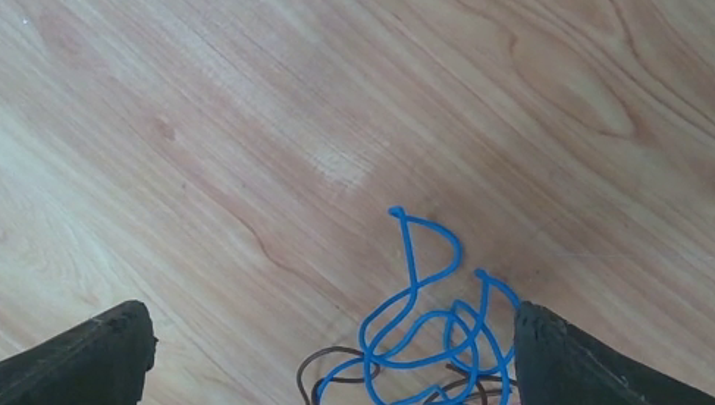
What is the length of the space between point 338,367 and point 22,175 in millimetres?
149

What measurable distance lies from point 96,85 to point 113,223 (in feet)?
0.177

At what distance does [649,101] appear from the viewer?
181 mm

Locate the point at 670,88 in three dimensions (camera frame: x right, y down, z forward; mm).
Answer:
(88, -32, 179)

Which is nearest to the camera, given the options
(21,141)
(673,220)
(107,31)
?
(673,220)

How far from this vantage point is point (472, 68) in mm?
192

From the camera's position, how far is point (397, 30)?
0.194 meters

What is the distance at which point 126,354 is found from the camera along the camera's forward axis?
0.130 meters

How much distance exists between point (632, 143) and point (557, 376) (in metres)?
0.100

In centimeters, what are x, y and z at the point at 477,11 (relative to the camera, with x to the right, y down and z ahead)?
(3.5, -5.5, 18.6)

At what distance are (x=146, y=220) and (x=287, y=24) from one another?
0.316 ft

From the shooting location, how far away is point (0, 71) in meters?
0.239

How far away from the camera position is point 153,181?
23.7 centimetres

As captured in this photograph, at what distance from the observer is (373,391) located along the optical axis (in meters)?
0.240

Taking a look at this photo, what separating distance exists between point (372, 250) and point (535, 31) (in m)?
0.088

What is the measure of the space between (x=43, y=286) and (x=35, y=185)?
48 millimetres

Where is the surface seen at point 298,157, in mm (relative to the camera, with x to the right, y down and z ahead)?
(-20, -15, 217)

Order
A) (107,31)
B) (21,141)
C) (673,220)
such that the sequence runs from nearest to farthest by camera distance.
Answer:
(673,220) → (107,31) → (21,141)

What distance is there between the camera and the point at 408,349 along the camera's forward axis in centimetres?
23.1

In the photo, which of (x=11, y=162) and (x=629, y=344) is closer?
(x=629, y=344)

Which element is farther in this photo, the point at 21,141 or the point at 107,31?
the point at 21,141

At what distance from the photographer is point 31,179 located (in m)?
0.252

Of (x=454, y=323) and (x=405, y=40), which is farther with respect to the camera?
(x=454, y=323)
